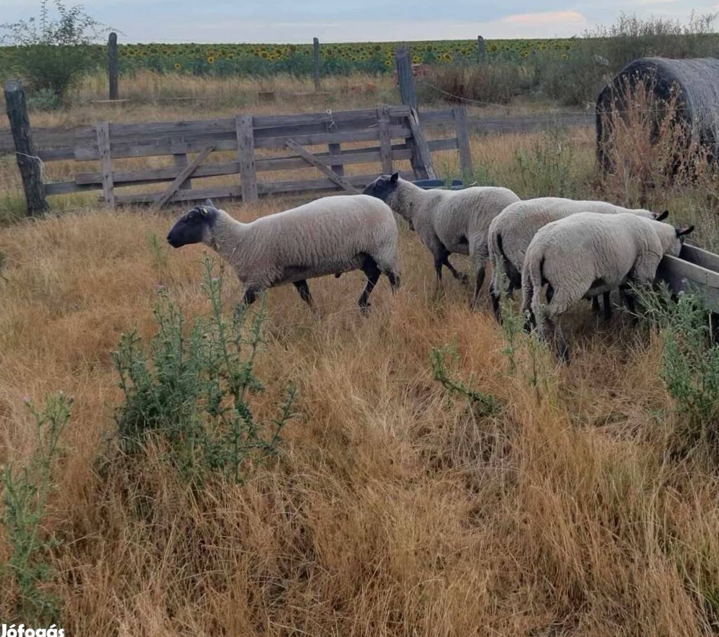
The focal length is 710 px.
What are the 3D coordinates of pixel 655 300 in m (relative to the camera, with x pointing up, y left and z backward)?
(0.11, -1.84, -4.42)

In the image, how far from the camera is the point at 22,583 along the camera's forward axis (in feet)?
8.56

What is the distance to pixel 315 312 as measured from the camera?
19.8ft

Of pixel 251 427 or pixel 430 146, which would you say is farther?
pixel 430 146

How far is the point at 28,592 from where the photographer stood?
2.64 meters

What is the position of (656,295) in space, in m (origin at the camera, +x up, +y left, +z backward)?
(0.15, -1.99, -4.77)

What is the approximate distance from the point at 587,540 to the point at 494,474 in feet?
2.18

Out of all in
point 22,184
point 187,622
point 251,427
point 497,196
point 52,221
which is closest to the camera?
point 187,622

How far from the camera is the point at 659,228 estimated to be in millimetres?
5131

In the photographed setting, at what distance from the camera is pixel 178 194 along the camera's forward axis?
11065 mm

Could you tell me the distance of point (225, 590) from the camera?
114 inches

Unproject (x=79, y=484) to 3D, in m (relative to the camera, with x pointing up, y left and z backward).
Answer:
(-0.77, 1.29, -3.30)

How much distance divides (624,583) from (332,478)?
1.34 metres

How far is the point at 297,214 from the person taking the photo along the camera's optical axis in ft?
20.1

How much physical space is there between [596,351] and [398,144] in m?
7.64

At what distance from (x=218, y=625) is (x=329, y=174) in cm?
936

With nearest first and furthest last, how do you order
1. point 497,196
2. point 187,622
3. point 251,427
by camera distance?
point 187,622 → point 251,427 → point 497,196

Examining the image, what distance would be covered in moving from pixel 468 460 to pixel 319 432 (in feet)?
2.70

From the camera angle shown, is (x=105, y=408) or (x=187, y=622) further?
(x=105, y=408)

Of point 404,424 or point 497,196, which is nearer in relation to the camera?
point 404,424

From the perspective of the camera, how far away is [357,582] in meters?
2.85

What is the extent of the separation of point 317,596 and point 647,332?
323 centimetres

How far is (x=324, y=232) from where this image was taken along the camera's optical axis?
6.07 meters
